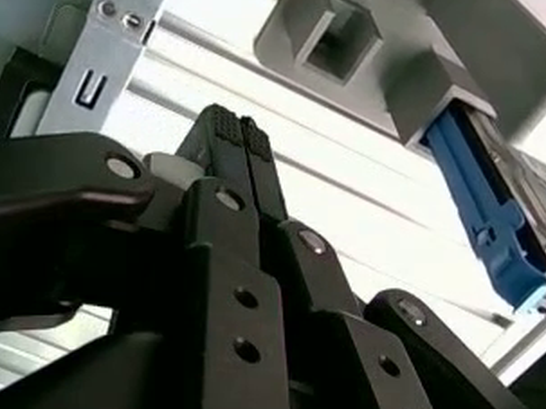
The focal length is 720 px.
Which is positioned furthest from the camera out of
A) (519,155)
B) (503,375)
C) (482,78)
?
(503,375)

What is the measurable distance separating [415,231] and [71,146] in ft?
1.148

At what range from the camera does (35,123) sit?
7.61 inches

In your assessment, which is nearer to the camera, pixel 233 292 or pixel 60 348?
pixel 233 292

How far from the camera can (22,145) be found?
10.3 centimetres

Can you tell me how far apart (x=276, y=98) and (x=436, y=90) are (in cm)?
8.4

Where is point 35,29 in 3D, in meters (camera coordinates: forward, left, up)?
(0.191, 0.066, 0.049)

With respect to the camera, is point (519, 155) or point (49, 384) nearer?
point (49, 384)

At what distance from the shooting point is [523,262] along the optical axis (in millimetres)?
251

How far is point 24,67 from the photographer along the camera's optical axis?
18.8 cm

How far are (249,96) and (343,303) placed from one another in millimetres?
278

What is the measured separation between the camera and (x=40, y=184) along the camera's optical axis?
9.7 cm

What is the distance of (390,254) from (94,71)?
296 millimetres

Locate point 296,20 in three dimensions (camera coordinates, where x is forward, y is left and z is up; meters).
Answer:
(0.345, -0.010, 0.088)

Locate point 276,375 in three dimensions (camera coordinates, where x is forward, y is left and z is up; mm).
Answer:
(84, 0, -20)

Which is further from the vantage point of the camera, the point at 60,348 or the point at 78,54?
the point at 60,348

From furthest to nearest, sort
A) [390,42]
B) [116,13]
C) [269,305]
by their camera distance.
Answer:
[390,42] > [116,13] > [269,305]

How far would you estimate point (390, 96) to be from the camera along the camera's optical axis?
0.382 meters

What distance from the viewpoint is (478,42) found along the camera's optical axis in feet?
0.975

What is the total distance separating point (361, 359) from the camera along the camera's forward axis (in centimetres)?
9.5

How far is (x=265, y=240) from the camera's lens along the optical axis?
0.129 meters

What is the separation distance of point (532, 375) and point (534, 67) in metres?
1.596

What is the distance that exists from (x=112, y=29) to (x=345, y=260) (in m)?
0.293
